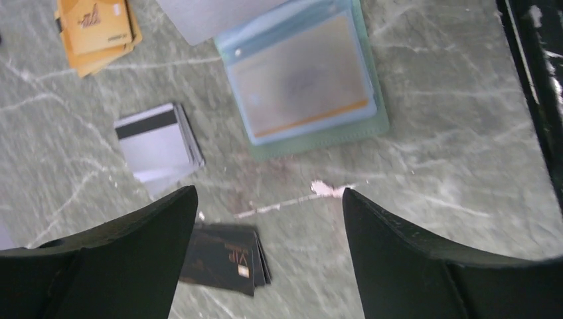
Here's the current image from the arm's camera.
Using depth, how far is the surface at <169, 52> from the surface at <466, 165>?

23 cm or so.

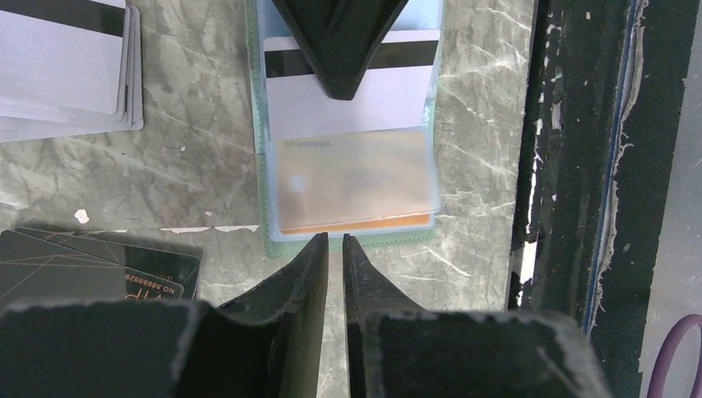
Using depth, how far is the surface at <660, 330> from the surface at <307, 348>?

34 cm or so.

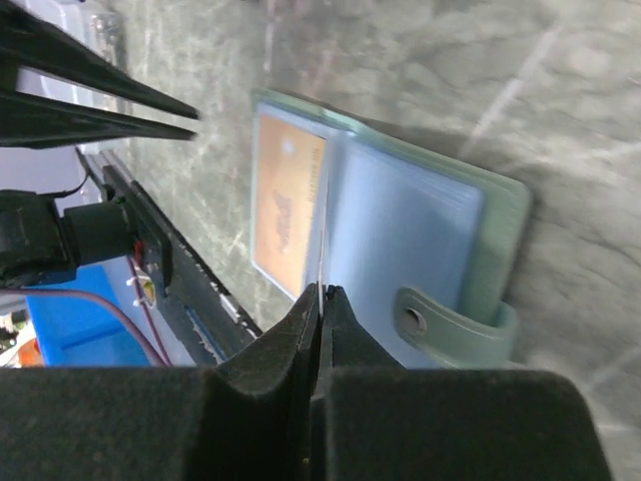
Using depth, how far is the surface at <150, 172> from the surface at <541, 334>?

39 cm or so.

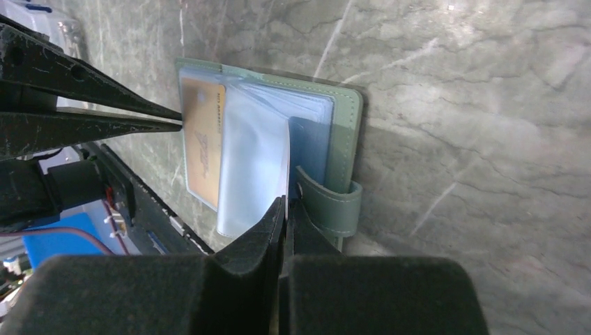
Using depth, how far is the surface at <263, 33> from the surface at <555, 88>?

13 cm or so.

